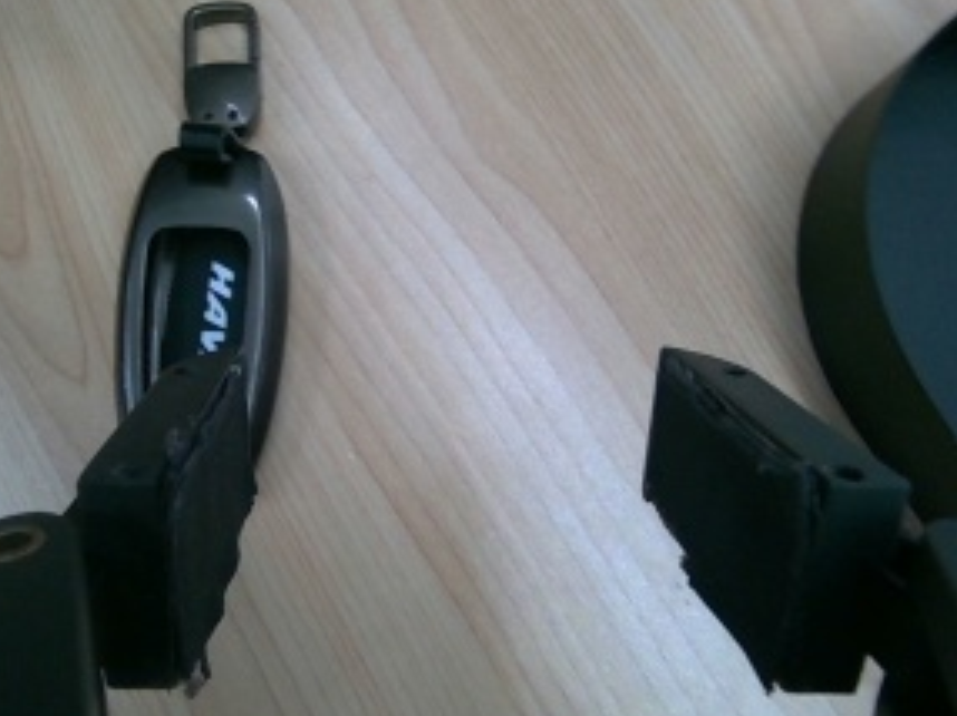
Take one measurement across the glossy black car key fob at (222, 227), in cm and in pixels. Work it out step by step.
Physical span ≈ 3.7 cm
Opposite edges: (135, 222), (285, 231)
Span in pixels = √((285 − 135)² + (231 − 222)²) = 150 px
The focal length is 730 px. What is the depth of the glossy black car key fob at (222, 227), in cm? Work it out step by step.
Depth = focal length × physical span / span in pixels = 730 × 3.7 / 150 = 18.0 cm
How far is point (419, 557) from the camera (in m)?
0.179
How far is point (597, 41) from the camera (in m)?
0.208
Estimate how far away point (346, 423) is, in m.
0.186
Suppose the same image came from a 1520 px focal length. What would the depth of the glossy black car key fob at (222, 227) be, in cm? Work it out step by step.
Depth = focal length × physical span / span in pixels = 1520 × 3.7 / 150 = 37.5 cm
